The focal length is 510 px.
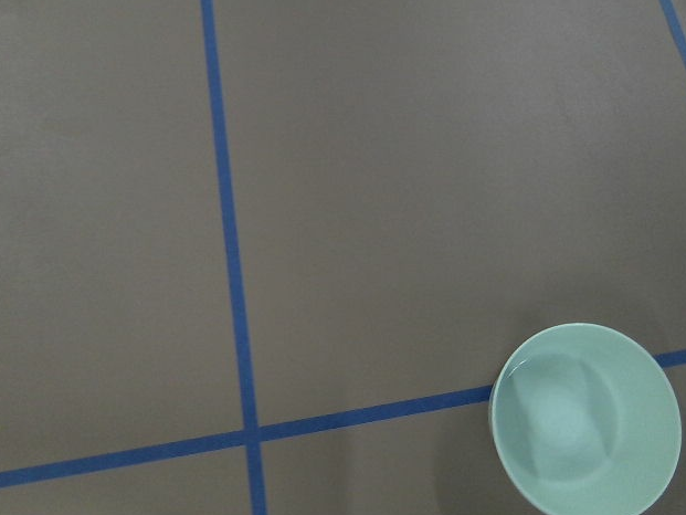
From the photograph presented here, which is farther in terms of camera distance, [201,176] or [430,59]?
[430,59]

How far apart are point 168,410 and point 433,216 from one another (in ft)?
0.765

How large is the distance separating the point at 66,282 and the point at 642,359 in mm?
394

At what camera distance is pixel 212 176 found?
0.390 metres

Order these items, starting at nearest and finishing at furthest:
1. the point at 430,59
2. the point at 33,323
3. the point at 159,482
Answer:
1. the point at 159,482
2. the point at 33,323
3. the point at 430,59

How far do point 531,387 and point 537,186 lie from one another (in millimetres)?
151

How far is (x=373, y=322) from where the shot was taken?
366 mm

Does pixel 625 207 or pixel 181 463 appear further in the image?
pixel 625 207

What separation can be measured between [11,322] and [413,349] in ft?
0.929

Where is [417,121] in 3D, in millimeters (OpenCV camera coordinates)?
(58, -108, 406)

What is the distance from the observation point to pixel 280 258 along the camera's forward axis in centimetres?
37.7

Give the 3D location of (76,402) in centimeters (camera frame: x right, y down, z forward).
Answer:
(-18.0, 9.8, 34.8)

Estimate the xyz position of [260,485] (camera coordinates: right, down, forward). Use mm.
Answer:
(-55, 150, 339)

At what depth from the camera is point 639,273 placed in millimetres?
380

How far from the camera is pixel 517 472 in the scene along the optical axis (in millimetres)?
342

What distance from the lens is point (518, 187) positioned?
394 millimetres

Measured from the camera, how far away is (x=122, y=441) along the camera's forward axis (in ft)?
1.126

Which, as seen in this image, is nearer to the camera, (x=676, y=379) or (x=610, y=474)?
(x=610, y=474)

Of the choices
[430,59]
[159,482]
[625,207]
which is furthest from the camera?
[430,59]

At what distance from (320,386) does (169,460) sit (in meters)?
0.111

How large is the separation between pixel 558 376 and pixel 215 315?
245mm

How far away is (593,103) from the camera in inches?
16.25

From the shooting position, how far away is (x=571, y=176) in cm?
39.7
